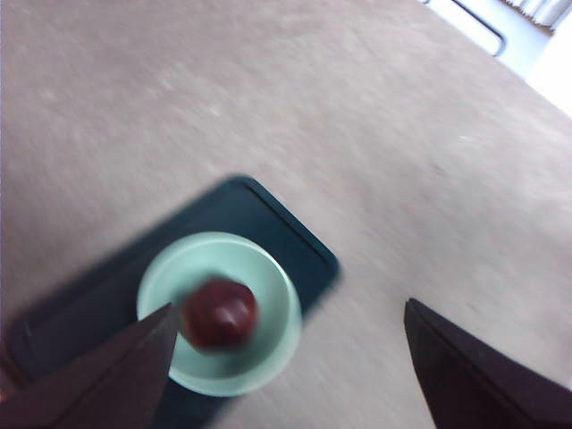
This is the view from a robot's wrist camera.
Question: Find the distance between the surface at (123, 128) and the surface at (173, 296). Report lengths in centimeters. Round it. Reply in plain English.
Answer: I'd say 22 centimetres.

Question: Tell me the distance between the camera and the surface at (173, 296). Report lengths in centimeters. Round it. Reply in plain English.
Answer: Its depth is about 35 centimetres.

Question: Camera-to-surface at (392, 307) range? Report lengths in centimeters. Round it. Reply in plain English.
Answer: I'd estimate 43 centimetres.

Question: How far back from the lens is the surface at (458, 241)? Report lengths in centimeters. Round it. Reply in plain English.
Answer: Somewhere near 51 centimetres.

Question: What distance separates the surface at (335, 49) from the surface at (458, 241)? Report lengths in centimeters. Round it. Reply in plain English.
Answer: My estimate is 36 centimetres.

